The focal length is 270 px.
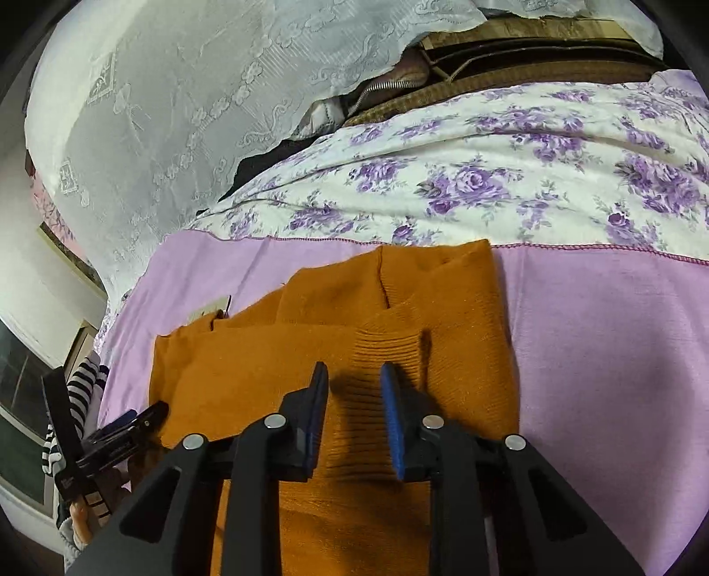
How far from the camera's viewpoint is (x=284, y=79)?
35.4 centimetres

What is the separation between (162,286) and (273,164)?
0.329 meters

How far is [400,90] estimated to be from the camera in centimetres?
35.5

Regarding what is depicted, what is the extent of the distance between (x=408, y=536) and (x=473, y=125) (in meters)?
0.256

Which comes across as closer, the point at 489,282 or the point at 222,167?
the point at 489,282

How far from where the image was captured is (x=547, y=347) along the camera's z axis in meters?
0.093

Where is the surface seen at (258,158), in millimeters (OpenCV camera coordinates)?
(-213, -311, 506)

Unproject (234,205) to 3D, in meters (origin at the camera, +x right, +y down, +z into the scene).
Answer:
(-0.219, -0.173, 0.433)

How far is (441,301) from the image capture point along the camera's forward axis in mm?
114

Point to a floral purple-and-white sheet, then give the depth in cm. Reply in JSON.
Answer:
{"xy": [510, 186], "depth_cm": 15.0}

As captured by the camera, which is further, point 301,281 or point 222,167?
point 222,167

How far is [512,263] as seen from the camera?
0.123 metres

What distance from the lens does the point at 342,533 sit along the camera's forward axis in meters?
0.079

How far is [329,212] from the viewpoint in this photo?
0.248m

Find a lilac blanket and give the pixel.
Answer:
(612, 337)

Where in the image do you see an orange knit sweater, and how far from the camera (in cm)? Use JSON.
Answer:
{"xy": [337, 350], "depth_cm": 13.3}

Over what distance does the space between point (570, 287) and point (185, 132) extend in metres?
0.711

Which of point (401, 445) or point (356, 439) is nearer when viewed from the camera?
point (401, 445)

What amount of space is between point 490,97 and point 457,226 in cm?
17.8

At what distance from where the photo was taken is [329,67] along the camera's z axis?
32.4 centimetres

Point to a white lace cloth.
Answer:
[186,110]
